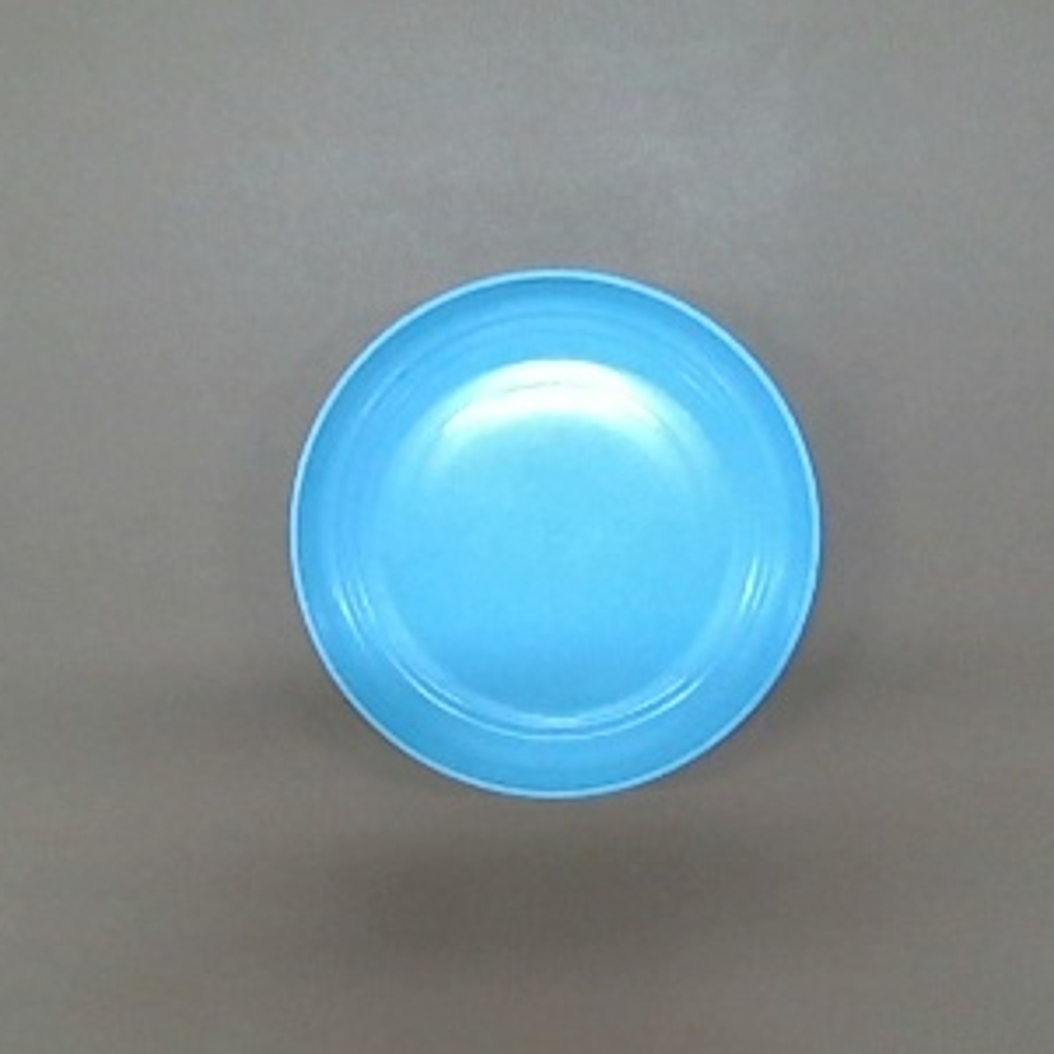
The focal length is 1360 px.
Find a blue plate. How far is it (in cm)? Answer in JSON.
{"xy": [558, 495], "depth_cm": 52.3}
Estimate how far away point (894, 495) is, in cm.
52.4
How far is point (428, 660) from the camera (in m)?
0.533
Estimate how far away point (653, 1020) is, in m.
0.566
